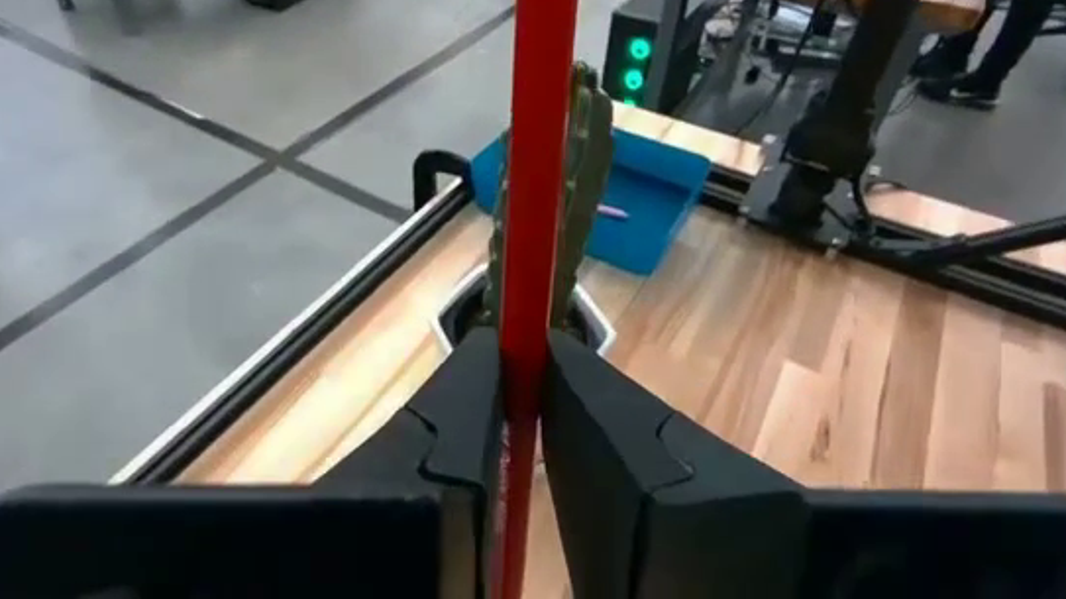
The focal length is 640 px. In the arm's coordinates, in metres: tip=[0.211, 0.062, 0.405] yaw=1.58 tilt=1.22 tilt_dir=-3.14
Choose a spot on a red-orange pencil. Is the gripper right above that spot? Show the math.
Red-orange pencil: pixel (542, 108)
Where the gripper would land: (530, 362)
Offset right in the picture ≈ -0.002 m
Offset up in the picture ≈ 0.001 m
Picture right, in the arm's axes = (cos(yaw), sin(yaw)) = (cos(1.58), sin(1.58)) = (-0.009, 1.000)
Picture up, in the arm's axes = (-sin(yaw), cos(yaw)) = (-1.000, -0.009)
Move = offset right × picture right + offset up × picture up = -0.002 × (-0.009, 1.000) + 0.001 × (-1.000, -0.009) = (-0.001, -0.002) m
Target = tip + move = (0.211, 0.062) + (-0.001, -0.002) = (0.210, 0.060) m
Distance to move = √((-0.001)² + (-0.002)²) = 0.002 m
Lined up (within 0.02 m)? 0.002 < 0.02, so yes
